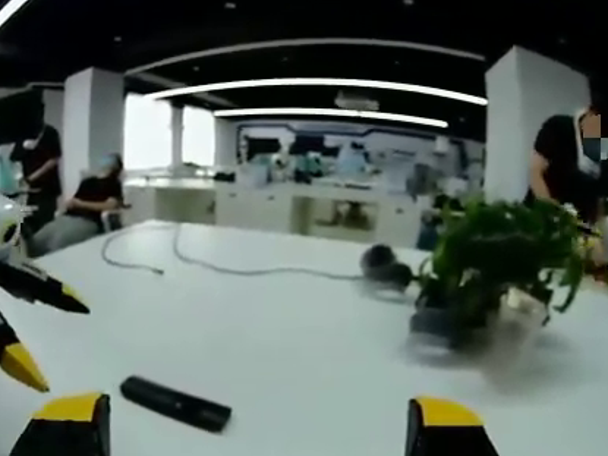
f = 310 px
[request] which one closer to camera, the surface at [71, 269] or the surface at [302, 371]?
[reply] the surface at [302, 371]
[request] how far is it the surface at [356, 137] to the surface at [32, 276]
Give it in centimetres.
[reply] 557.9 cm
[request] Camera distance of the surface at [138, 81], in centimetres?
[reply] 400.3 cm
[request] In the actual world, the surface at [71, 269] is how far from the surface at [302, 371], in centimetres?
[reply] 68.7 cm
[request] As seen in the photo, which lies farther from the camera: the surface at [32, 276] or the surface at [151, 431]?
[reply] the surface at [151, 431]
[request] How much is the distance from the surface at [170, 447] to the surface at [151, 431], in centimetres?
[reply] 3.4 cm
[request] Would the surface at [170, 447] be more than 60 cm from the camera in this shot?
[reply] no
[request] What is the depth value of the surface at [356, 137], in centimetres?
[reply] 539.4 cm
